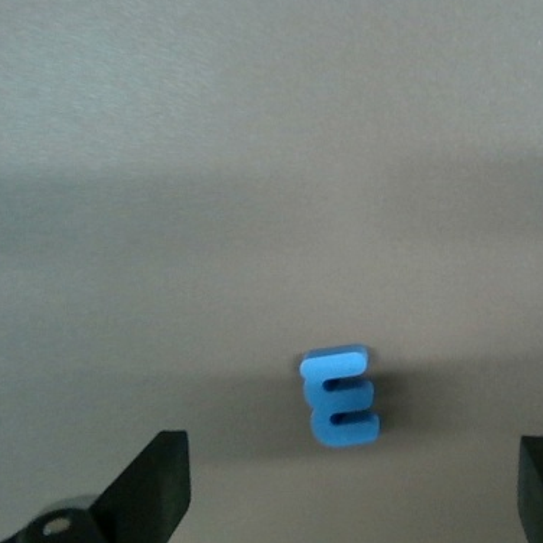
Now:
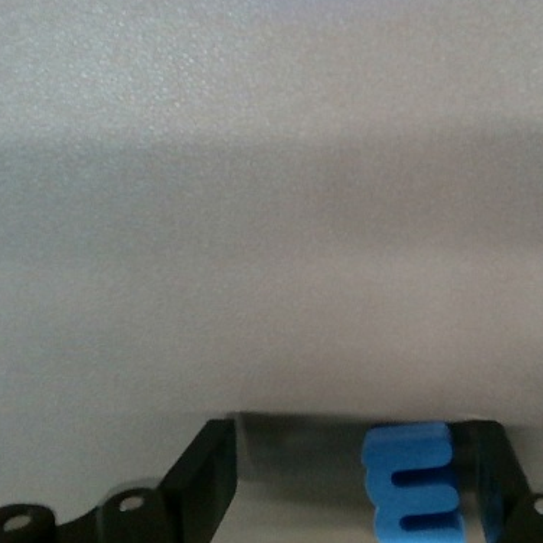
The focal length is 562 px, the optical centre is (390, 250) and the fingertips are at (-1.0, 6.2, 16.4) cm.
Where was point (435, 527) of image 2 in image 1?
[356, 422]
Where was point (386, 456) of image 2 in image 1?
[318, 369]
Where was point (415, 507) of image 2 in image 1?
[340, 407]
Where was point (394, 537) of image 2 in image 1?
[327, 431]
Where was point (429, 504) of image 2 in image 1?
[351, 405]
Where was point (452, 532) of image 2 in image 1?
[369, 425]
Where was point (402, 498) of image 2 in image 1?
[331, 401]
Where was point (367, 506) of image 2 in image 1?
[307, 412]
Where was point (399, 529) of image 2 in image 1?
[329, 424]
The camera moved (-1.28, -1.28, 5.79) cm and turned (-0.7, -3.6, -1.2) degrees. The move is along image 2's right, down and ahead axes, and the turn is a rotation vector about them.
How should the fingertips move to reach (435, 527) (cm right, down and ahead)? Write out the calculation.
In image 1: (356, 422)
Lens distortion: small
Corrected for the turn = (356, 422) rotated by (0.7, 3.6, 1.2) degrees = (388, 414)
Parallax in y = 414 - 527 = -113 px
Pixels from centre = 414 - 250 = 164 px
Depth = (focal length * move down - pixels from centre * move ahead) / parallax = (562 * (-1.28) - 164 * 5.79) / (-113) = (-719.36 - 949.56) / (-113) = -1668.92 / (-113) = 14.8 cm
Right of the camera = (x - centre x) * depth / focal length = (435 - 390) * 14.8 / 562 = 1.2 cm
Down from the camera = (y - centre y) * depth / focal length = (527 - 250) * 14.8 / 562 = 7.3 cm
From the fingertips = (right, down, depth) - fingertips = (1.2, 7.3, 14.8) - (-1.0, 6.2, 16.4) = (2.2, 1.1, -1.6) cm
Would the fingertips close on that exact spot? maybe
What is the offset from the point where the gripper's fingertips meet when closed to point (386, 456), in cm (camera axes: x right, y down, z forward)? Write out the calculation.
In image 1: (318, 369)
Lens distortion: small
Corrected for the turn = (318, 369) rotated by (0.7, 3.6, 1.2) degrees = (351, 360)
Parallax in y = 360 - 456 = -96 px
Pixels from centre = 360 - 250 = 110 px
Depth = (focal length * move down - pixels from centre * move ahead) / parallax = (562 * (-1.28) - 110 * 5.79) / (-96) = (-719.36 - 636.9) / (-96) = -1356.26 / (-96) = 14.1 cm
Right of the camera = (x - centre x) * depth / focal length = (386 - 390) * 14.1 / 562 = -0.1 cm
Down from the camera = (y - centre y) * depth / focal length = (456 - 250) * 14.1 / 562 = 5.2 cm
From the fingertips = (right, down, depth) - fingertips = (-0.1, 5.2, 14.1) - (-1.0, 6.2, 16.4) = (0.9, -1.0, -2.3) cm
Would the fingertips close on that exact spot? maybe
